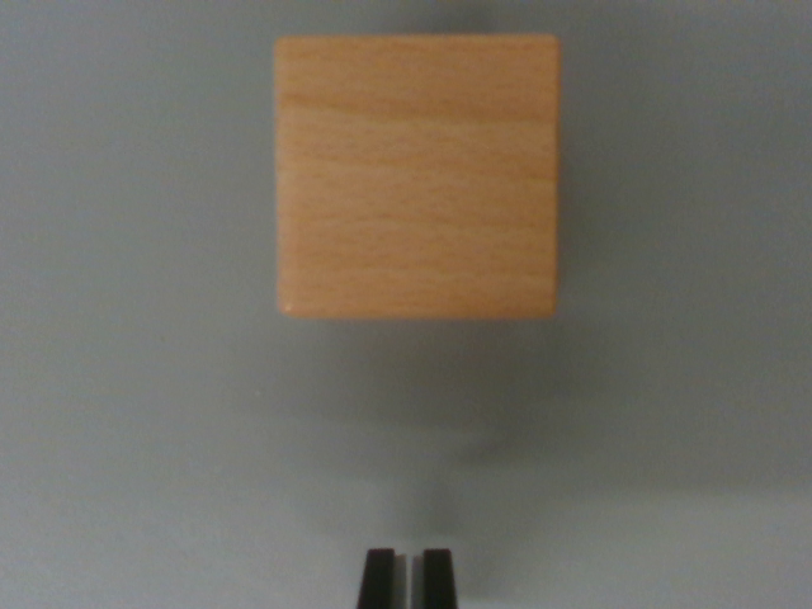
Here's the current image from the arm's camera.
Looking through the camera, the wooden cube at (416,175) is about 12.1 cm away.
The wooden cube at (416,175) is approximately 4.4 cm in width.
